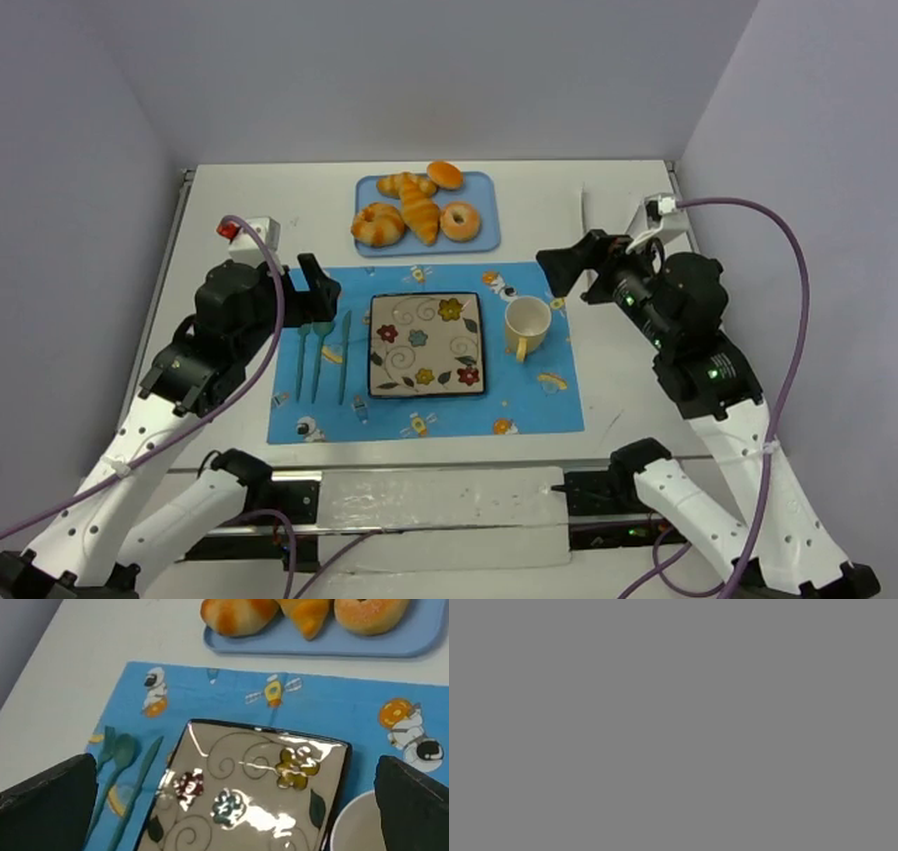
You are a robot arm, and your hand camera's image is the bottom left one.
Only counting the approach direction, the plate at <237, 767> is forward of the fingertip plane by 20.5 cm.
